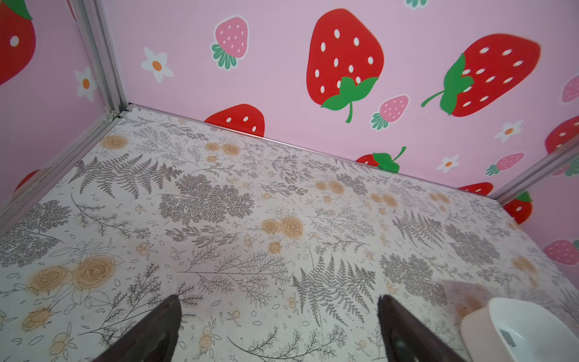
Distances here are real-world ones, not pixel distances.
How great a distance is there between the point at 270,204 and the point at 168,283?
200mm

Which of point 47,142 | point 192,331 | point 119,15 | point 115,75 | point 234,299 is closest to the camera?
point 192,331

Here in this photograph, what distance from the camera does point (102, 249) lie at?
26.7 cm

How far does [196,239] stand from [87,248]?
0.426 ft

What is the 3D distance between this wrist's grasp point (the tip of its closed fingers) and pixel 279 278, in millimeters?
225

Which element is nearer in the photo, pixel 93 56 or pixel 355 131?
pixel 93 56

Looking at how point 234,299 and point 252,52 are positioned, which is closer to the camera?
point 234,299

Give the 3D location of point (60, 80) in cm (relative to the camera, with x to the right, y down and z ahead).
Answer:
(-38.6, -17.9, 35.4)

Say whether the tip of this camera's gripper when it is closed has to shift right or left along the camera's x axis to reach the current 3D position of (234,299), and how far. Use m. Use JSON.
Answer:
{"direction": "left", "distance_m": 0.062}

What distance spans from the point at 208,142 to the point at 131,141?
14.3 cm

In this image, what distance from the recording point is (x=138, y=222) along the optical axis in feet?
0.991

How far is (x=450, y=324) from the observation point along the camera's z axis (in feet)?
1.102

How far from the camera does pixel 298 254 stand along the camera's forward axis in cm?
34.1

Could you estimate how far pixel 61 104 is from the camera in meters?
0.364

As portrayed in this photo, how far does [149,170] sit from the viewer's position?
0.365m

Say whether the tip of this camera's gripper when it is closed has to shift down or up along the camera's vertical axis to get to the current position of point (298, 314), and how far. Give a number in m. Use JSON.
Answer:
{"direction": "down", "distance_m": 0.111}

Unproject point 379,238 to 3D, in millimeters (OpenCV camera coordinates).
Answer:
(203, 95, 417)

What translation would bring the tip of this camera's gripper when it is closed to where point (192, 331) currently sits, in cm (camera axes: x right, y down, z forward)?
(-10.3, 10.5, 14.4)

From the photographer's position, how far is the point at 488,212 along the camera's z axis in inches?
24.23

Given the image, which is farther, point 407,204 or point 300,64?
point 407,204

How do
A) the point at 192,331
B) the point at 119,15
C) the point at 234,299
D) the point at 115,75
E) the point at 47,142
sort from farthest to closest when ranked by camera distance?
the point at 115,75 → the point at 119,15 → the point at 47,142 → the point at 234,299 → the point at 192,331

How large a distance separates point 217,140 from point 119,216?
0.790 ft

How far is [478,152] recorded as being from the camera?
60.1 cm

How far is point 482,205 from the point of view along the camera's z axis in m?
0.631

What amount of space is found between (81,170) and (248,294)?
329 millimetres

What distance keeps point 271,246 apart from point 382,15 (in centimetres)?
45.9

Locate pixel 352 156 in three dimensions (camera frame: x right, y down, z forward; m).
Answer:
(0.213, -0.092, 0.608)
